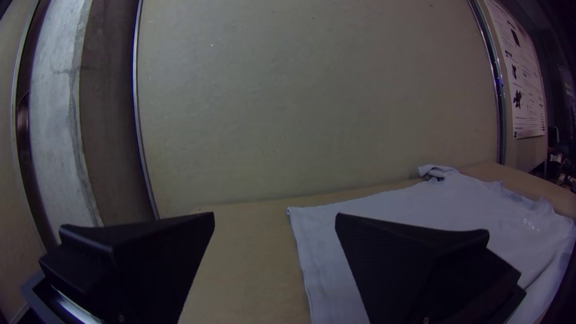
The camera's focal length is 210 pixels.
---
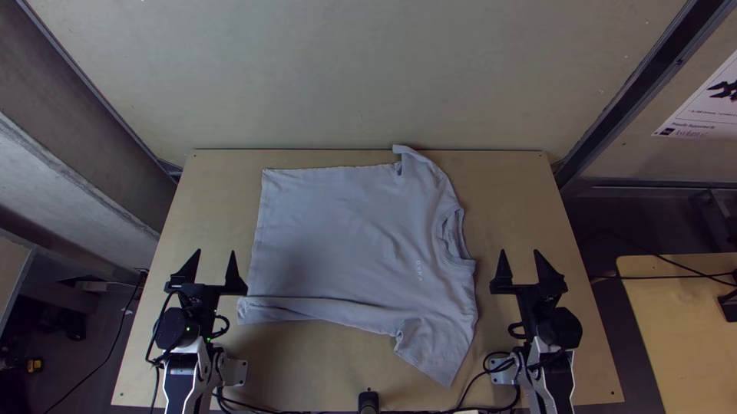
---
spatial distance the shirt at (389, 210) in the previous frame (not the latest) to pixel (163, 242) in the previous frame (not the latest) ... 43 cm
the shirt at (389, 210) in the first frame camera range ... 38 cm
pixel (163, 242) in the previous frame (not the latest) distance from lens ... 6 cm
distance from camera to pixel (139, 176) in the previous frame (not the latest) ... 56 cm
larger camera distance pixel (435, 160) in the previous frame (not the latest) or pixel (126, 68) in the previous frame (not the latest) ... Pixel (435, 160) in the previous frame (not the latest)
